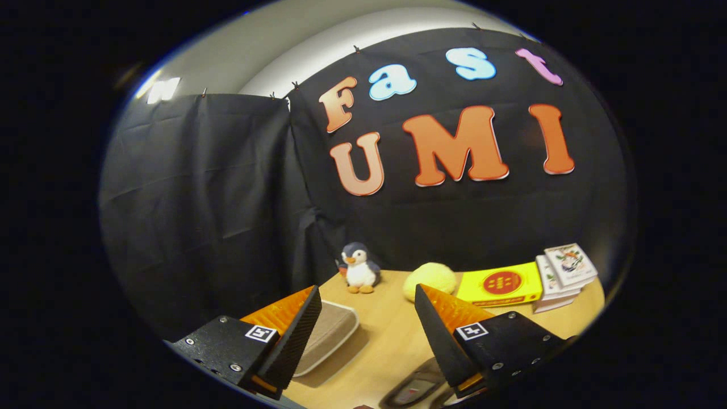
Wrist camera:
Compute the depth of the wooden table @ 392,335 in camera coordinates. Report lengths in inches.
15.8 inches, roughly.
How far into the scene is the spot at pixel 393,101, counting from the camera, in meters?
It's roughly 0.706 meters from the lens.
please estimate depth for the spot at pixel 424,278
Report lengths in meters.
The spot at pixel 424,278 sits about 0.516 meters away.
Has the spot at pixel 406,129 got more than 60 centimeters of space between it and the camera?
yes
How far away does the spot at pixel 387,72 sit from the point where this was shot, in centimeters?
66.9 centimeters.
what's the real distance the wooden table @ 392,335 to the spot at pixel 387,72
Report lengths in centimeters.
~121.2 centimeters
